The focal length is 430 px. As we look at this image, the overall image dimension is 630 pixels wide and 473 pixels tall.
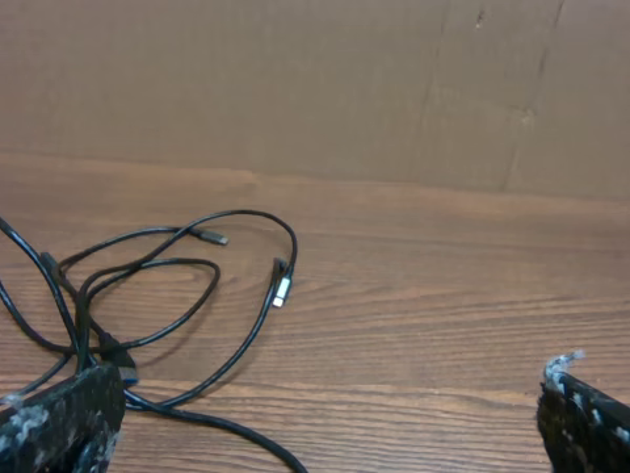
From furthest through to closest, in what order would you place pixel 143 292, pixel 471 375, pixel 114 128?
pixel 114 128, pixel 143 292, pixel 471 375

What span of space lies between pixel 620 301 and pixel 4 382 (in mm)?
521

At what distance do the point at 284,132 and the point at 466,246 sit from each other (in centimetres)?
28.7

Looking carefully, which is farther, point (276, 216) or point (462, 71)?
point (462, 71)

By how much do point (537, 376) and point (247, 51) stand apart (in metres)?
0.481

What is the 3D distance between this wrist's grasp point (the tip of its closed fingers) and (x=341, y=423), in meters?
0.199

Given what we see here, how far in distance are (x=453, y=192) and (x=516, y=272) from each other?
0.195 m

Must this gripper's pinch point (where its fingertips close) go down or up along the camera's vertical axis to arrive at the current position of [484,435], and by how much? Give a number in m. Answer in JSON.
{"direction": "down", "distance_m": 0.096}

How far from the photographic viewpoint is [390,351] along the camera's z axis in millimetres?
331

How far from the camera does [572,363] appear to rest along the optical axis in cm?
33.2

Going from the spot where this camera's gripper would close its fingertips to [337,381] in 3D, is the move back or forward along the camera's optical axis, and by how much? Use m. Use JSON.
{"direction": "forward", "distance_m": 0.207}

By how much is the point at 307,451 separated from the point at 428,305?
0.178m

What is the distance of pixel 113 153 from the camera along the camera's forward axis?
1.990 feet

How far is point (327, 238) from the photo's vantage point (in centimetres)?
47.0

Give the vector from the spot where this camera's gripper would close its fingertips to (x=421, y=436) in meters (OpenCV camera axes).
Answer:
(0.065, 0.094, 0.173)

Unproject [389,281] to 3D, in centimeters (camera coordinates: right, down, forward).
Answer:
(7.2, 4.4, 41.0)

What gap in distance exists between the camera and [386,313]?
369mm

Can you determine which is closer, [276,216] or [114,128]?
[276,216]

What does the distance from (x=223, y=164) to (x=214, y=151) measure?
2.2cm

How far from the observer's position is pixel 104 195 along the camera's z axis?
518 mm

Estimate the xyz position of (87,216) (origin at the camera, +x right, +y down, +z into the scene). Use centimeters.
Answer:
(-24.6, -2.2, 47.3)

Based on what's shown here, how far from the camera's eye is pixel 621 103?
56.8cm

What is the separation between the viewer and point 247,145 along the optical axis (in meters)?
0.600

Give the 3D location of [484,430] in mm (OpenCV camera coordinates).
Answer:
(113, 128, 274)

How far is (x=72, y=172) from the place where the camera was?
0.565 m

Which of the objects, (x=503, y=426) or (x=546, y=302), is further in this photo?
(x=546, y=302)

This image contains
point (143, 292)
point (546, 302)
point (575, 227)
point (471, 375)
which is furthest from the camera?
point (575, 227)
